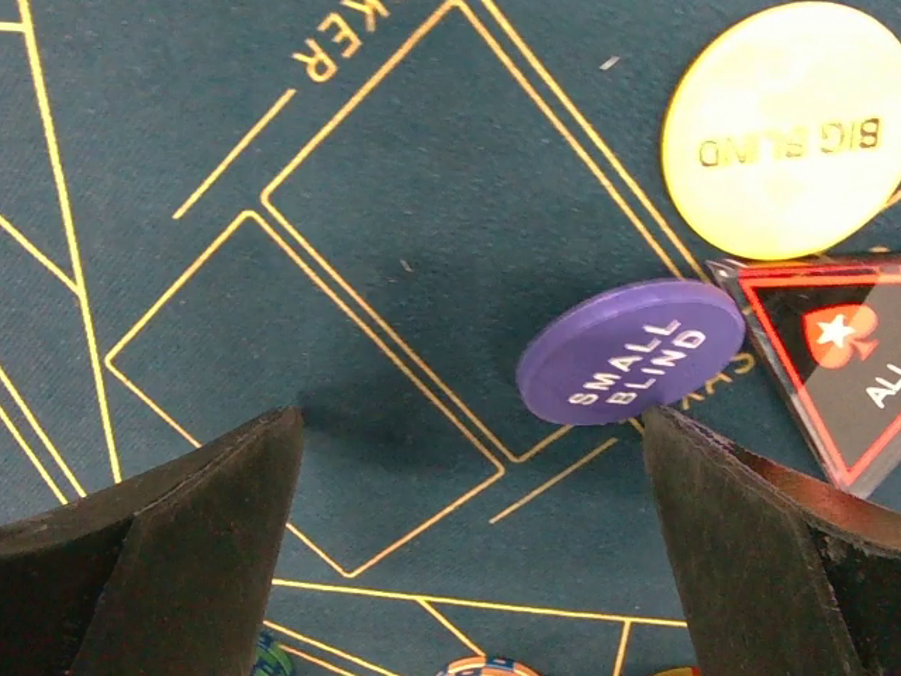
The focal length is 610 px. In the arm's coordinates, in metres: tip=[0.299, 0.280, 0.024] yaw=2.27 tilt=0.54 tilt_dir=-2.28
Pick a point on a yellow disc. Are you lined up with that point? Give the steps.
Yellow disc: at (790, 130)
Spot straight below the gripper: (471, 441)
Offset right in the image ≈ 0.065 m
Offset up in the image ≈ 0.074 m
Image right, in the arm's axes = (cos(yaw), sin(yaw)) = (cos(2.27), sin(2.27)) = (-0.644, 0.765)
Image up, in the arm's axes = (-sin(yaw), cos(yaw)) = (-0.765, -0.644)
Move = offset right · image right + offset up · image up = 0.065 · (-0.644, 0.765) + 0.074 · (-0.765, -0.644) = (-0.098, 0.002) m
Target = tip + move = (0.299, 0.280) + (-0.098, 0.002) = (0.201, 0.282) m
Length of the move = √((-0.098)² + 0.002²) = 0.098 m
Lined up (within 0.02 m)? 0.098 ≥ 0.02, so no
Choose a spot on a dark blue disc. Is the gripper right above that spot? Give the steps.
Dark blue disc: at (628, 349)
Spot straight below the gripper: (471, 441)
Offset right in the image ≈ 0.035 m
Offset up in the image ≈ 0.029 m
Image right, in the arm's axes = (cos(yaw), sin(yaw)) = (cos(2.27), sin(2.27)) = (-0.644, 0.765)
Image up, in the arm's axes = (-sin(yaw), cos(yaw)) = (-0.765, -0.644)
Move = offset right · image right + offset up · image up = 0.035 · (-0.644, 0.765) + 0.029 · (-0.765, -0.644) = (-0.045, 0.008) m
Target = tip + move = (0.299, 0.280) + (-0.045, 0.008) = (0.254, 0.288) m
Length of the move = √((-0.045)² + 0.008²) = 0.046 m
Lined up (within 0.02 m)? 0.046 ≥ 0.02, so no
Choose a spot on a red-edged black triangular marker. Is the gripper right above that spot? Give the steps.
Red-edged black triangular marker: at (889, 352)
Spot straight below the gripper: (471, 441)
Offset right in the image ≈ 0.092 m
Offset up in the image ≈ 0.029 m
Image right, in the arm's axes = (cos(yaw), sin(yaw)) = (cos(2.27), sin(2.27)) = (-0.644, 0.765)
Image up, in the arm's axes = (-sin(yaw), cos(yaw)) = (-0.765, -0.644)
Move = offset right · image right + offset up · image up = 0.092 · (-0.644, 0.765) + 0.029 · (-0.765, -0.644) = (-0.081, 0.052) m
Target = tip + move = (0.299, 0.280) + (-0.081, 0.052) = (0.218, 0.332) m
Length of the move = √((-0.081)² + 0.052²) = 0.096 m
Lined up (within 0.02 m)? 0.096 ≥ 0.02, so no
